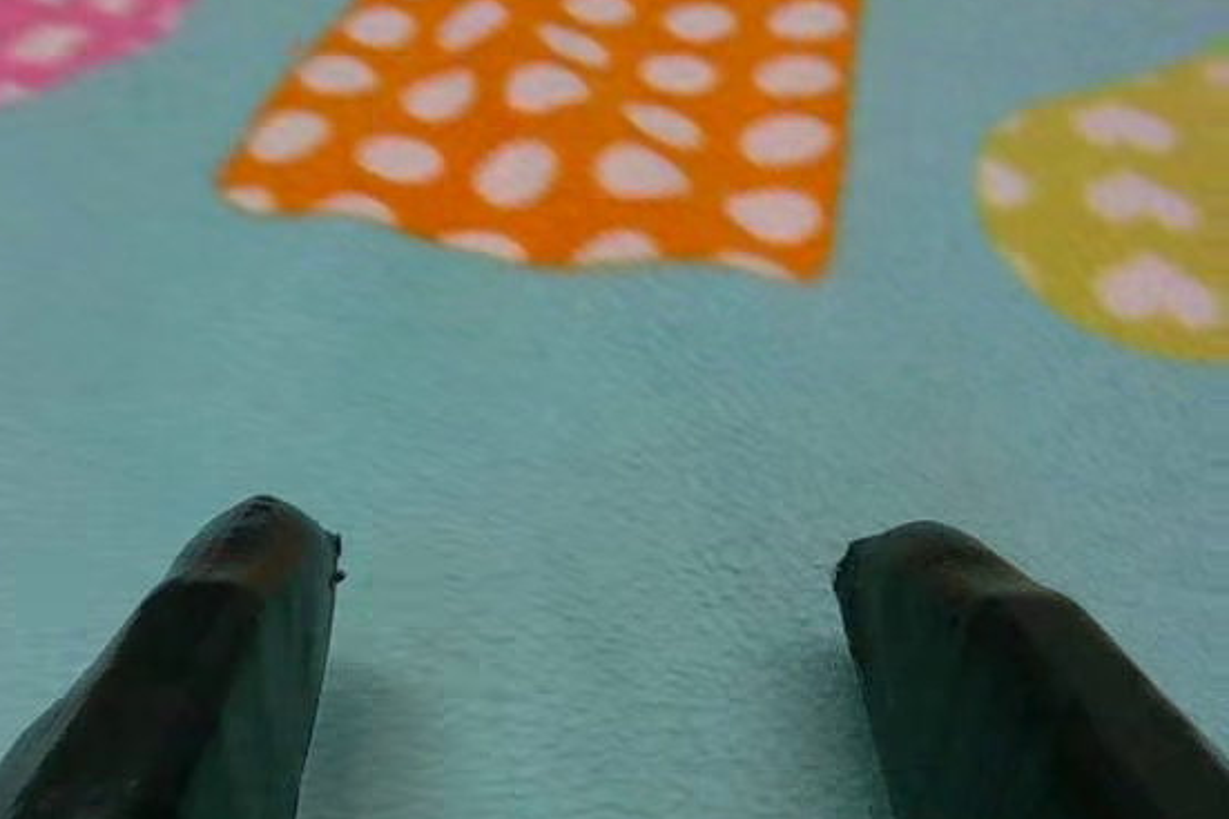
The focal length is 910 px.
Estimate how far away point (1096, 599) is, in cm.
12.5
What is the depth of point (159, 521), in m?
0.141
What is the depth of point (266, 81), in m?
0.224
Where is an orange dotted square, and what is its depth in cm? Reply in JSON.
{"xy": [560, 121], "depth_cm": 20.6}
